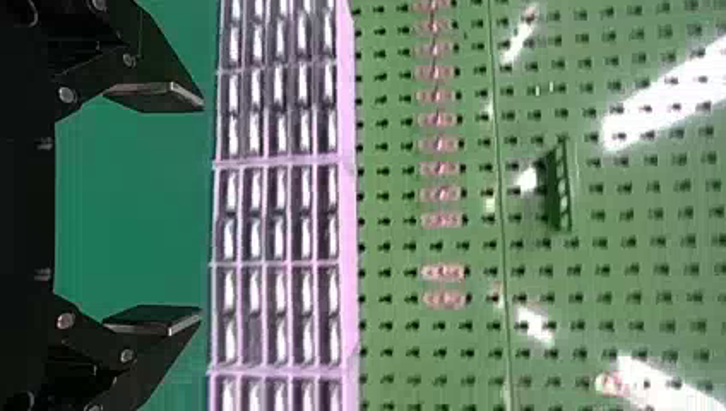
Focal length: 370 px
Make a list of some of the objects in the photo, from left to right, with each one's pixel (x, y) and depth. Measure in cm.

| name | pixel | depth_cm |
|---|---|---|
| small metal part | [230, 226] | 59.5 |
| small metal part | [254, 286] | 58.4 |
| pink small component | [423, 72] | 74.6 |
| pink small component | [427, 28] | 75.5 |
| pink small component | [432, 168] | 72.2 |
| pink small component | [432, 95] | 73.9 |
| pink small component | [435, 298] | 69.7 |
| pink small component | [435, 119] | 73.2 |
| pink small component | [437, 48] | 74.8 |
| pink small component | [439, 220] | 71.1 |
| pink small component | [439, 273] | 70.1 |
| pink small component | [442, 144] | 72.5 |
| pink small component | [446, 192] | 71.4 |
| green perforated board | [571, 254] | 67.5 |

